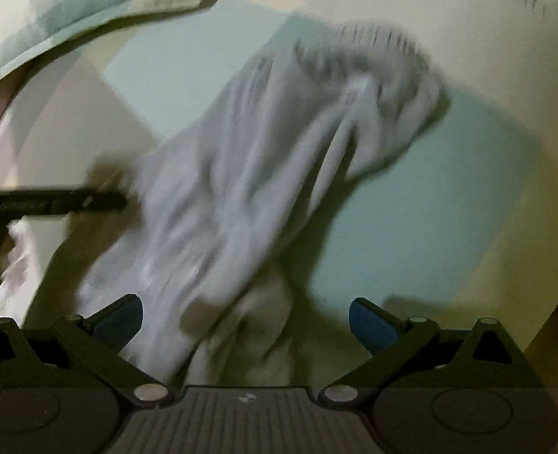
the bed at x=431, y=204 distance to camera: 18.0 centimetres
the surface at x=482, y=65 depth (from camera): 17.6 centimetres
depth separation the surface at x=294, y=35 to the surface at x=23, y=185: 15.3 centimetres
the bed at x=431, y=204–the surface at x=283, y=144 distance: 9.6 centimetres
lens-to-surface at x=310, y=68 distance: 16.8 centimetres
